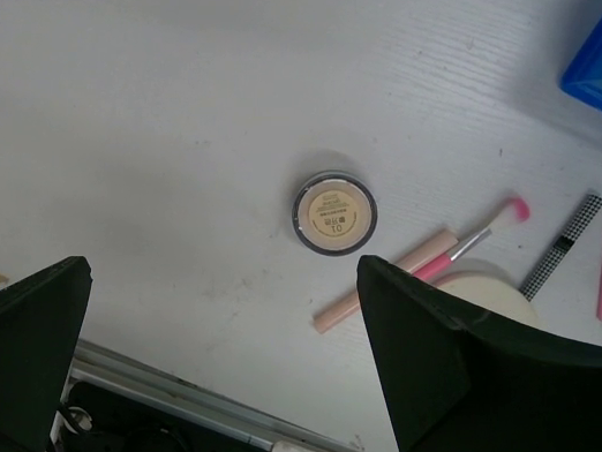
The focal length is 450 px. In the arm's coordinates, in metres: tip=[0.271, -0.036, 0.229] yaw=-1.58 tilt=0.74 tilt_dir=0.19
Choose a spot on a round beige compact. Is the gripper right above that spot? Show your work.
Round beige compact: pixel (335, 211)
Where the gripper would land: (279, 191)
Gap right in the picture ≈ 0.043 m
Gap up in the picture ≈ -0.012 m
Picture right, in the arm's axes = (cos(yaw), sin(yaw)) = (cos(-1.58), sin(-1.58)) = (-0.009, -1.000)
Picture up, in the arm's axes = (-sin(yaw), cos(yaw)) = (1.000, -0.009)
Move = gap right * picture right + gap up * picture up = 0.043 * (-0.009, -1.000) + (-0.012) * (1.000, -0.009) = (-0.012, -0.043) m
New position = tip + move = (0.271, -0.036) + (-0.012, -0.043) = (0.259, -0.079) m
Length of the move = sqrt((-0.012)^2 + (-0.043)^2) = 0.045 m
Lined up (within 0.02 m)? 0.045 >= 0.02, so no
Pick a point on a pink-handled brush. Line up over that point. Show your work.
Pink-handled brush: pixel (514, 211)
Where the gripper would land: (279, 191)
Gap right in the picture ≈ 0.173 m
Gap up in the picture ≈ -0.012 m
Picture right, in the arm's axes = (cos(yaw), sin(yaw)) = (cos(-1.58), sin(-1.58)) = (-0.009, -1.000)
Picture up, in the arm's axes = (-sin(yaw), cos(yaw)) = (1.000, -0.009)
Move = gap right * picture right + gap up * picture up = 0.173 * (-0.009, -1.000) + (-0.012) * (1.000, -0.009) = (-0.014, -0.173) m
New position = tip + move = (0.271, -0.036) + (-0.014, -0.173) = (0.257, -0.209) m
Length of the move = sqrt((-0.014)^2 + (-0.173)^2) = 0.174 m
Lined up to begin with (within 0.02 m)? 0.174 >= 0.02, so no
